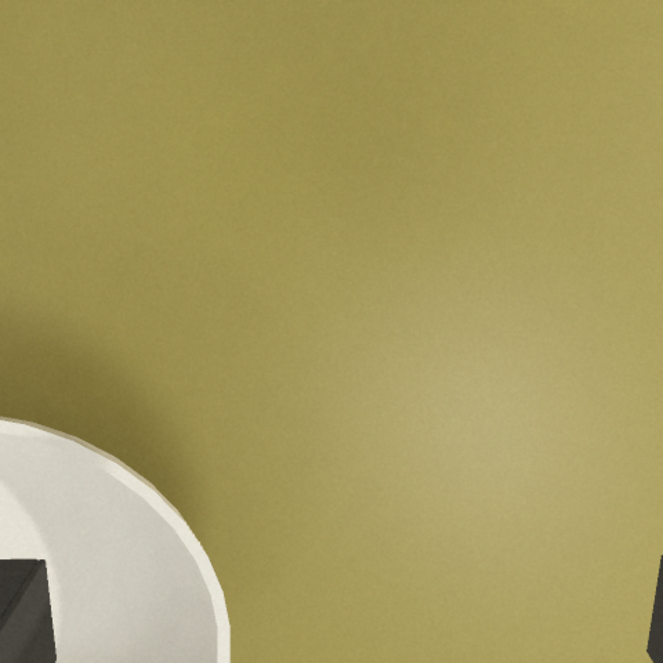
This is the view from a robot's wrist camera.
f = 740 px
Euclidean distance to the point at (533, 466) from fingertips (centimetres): 11.5
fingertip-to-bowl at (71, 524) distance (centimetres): 12.3
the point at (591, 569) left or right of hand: right
